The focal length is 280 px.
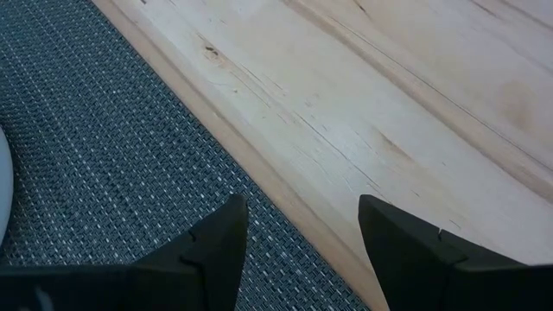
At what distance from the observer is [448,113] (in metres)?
0.137

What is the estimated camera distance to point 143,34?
190mm

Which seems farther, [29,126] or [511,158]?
[29,126]

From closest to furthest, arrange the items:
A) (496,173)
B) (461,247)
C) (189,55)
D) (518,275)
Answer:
(518,275) → (461,247) → (496,173) → (189,55)

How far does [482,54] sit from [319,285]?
5.49 inches

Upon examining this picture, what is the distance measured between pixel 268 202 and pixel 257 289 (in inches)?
1.64

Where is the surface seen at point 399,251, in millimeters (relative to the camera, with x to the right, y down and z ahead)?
(34, 26, 78)

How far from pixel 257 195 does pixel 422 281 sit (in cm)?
9.1

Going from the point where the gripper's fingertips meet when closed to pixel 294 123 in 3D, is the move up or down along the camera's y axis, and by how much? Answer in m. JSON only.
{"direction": "up", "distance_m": 0.037}

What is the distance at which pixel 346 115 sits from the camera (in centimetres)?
14.8

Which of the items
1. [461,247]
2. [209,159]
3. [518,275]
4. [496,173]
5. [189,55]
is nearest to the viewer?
[518,275]

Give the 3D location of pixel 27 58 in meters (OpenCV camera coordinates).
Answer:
(-0.186, -0.073, 0.207)

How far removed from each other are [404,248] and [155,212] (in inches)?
5.08

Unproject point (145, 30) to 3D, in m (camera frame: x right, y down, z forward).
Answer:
(-0.090, -0.086, 0.191)

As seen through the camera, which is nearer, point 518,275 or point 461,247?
point 518,275

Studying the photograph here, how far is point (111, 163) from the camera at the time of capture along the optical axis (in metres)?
0.169

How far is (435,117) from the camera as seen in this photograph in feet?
0.453

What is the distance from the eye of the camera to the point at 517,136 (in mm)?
128

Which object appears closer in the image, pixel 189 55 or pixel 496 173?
pixel 496 173

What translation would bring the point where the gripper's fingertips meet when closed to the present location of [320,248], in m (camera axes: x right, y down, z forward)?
(0.009, 0.025, 0.025)

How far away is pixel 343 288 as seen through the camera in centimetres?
12.7

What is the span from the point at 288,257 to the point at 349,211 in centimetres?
3.7

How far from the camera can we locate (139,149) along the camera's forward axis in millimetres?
167

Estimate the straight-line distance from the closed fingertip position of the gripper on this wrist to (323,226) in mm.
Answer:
32

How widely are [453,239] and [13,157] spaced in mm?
249

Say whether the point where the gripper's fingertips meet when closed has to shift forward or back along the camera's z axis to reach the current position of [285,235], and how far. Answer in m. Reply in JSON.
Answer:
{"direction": "forward", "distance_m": 0.029}

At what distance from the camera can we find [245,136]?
15.6 centimetres
